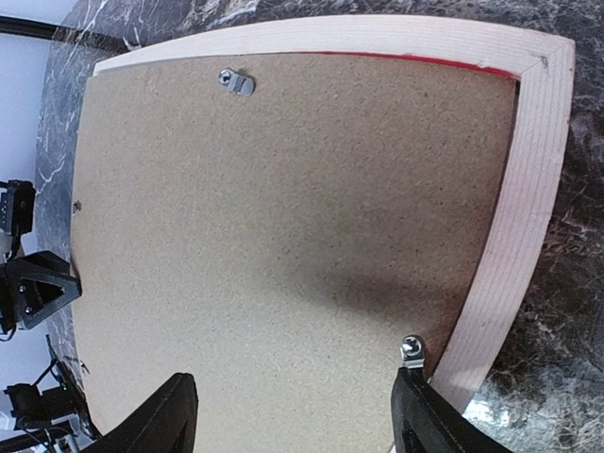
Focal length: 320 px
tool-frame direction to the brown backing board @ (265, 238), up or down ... up
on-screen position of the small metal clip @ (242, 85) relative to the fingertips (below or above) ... above
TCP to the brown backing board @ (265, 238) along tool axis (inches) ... 2.1
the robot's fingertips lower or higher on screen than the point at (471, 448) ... higher
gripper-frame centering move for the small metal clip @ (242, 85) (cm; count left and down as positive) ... [2.3, -8.7]
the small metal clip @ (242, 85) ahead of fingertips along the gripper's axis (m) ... 0.082
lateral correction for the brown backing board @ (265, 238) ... left
